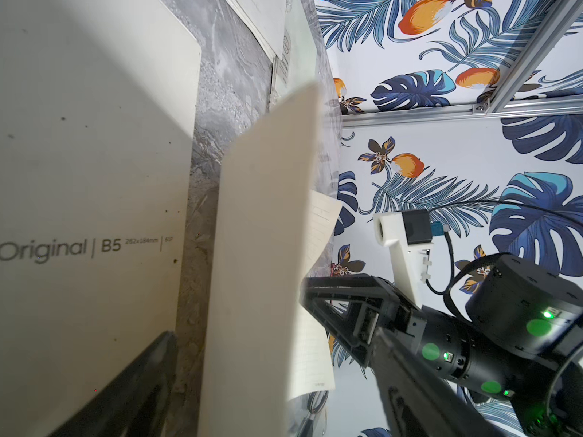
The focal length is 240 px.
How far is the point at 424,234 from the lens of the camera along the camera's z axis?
24.5 centimetres

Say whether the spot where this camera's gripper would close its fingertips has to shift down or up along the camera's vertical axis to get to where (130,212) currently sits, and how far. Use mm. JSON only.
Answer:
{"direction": "up", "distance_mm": 49}

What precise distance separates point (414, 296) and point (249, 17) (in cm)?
28.6

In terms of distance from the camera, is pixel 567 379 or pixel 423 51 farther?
pixel 423 51

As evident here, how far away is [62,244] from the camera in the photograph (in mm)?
94

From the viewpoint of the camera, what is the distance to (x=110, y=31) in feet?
0.338

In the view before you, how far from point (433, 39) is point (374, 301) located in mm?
557

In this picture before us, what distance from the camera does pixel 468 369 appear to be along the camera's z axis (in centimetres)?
24.2

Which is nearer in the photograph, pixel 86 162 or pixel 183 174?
pixel 86 162

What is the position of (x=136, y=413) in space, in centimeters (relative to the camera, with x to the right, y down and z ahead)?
(-4.5, 5.3, 7.1)

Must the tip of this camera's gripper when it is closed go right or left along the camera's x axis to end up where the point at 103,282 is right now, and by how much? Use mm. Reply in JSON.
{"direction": "left", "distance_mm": 82}

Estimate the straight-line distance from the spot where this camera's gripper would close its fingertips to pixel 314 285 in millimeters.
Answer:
166

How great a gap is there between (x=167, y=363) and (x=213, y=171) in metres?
0.126

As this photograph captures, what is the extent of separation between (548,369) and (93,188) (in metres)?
0.361

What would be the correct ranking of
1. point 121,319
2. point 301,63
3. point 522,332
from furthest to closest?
point 301,63
point 522,332
point 121,319

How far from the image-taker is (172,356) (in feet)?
0.303

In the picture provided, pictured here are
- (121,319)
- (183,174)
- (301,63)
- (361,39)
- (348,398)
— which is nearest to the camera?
(121,319)

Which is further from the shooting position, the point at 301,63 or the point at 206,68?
the point at 301,63

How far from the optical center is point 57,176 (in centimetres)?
9.0

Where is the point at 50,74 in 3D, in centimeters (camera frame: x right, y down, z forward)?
(-9.1, -5.1, 8.5)

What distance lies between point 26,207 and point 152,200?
2.07 inches

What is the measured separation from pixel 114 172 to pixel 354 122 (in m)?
0.816

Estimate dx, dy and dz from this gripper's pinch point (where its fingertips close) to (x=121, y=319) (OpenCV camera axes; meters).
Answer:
(-0.080, 0.001, 0.023)

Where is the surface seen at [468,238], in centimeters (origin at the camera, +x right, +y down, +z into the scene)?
(46.5, 4.8, 67.7)

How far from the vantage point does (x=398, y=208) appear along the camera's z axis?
0.748 meters

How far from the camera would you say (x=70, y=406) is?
10.2cm

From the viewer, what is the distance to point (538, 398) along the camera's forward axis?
23.4 cm
